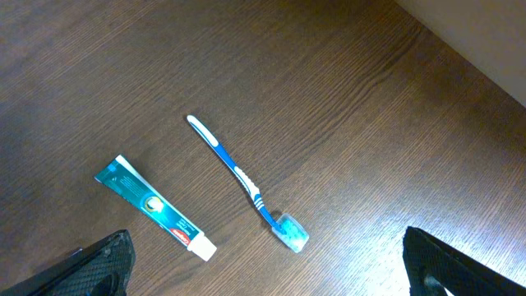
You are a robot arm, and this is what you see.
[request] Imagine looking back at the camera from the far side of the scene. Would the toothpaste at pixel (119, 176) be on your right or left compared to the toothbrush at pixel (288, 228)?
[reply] right
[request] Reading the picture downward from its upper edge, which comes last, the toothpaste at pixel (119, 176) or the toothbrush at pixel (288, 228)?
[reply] the toothbrush
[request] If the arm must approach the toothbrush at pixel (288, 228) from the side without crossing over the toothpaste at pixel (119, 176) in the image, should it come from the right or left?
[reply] right
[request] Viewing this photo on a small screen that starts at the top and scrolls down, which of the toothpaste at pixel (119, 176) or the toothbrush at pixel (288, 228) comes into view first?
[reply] the toothpaste
